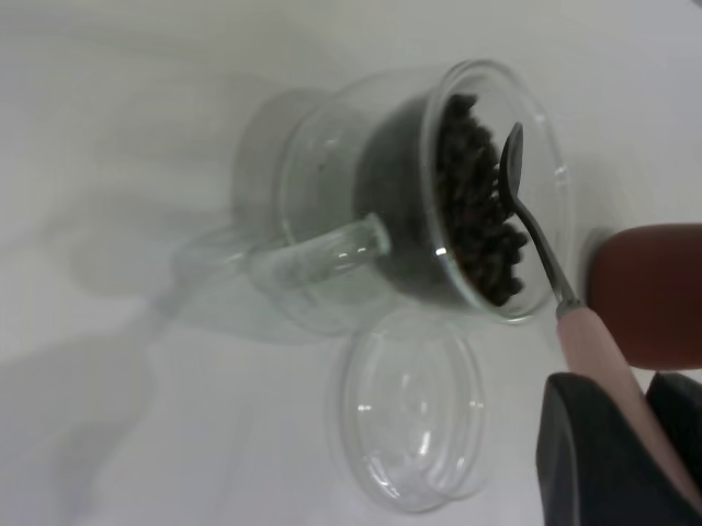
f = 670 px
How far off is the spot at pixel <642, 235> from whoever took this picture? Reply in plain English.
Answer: Roughly 16.7 inches from the viewpoint.
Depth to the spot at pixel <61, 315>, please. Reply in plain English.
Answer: Around 7.7 inches.
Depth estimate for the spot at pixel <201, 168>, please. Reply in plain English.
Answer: About 9.3 inches.
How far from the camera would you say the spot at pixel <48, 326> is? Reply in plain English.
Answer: It's 7.6 inches away.
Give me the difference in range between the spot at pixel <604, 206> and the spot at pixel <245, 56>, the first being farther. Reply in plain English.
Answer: About 8.5 inches.
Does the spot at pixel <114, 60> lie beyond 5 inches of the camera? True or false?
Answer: true
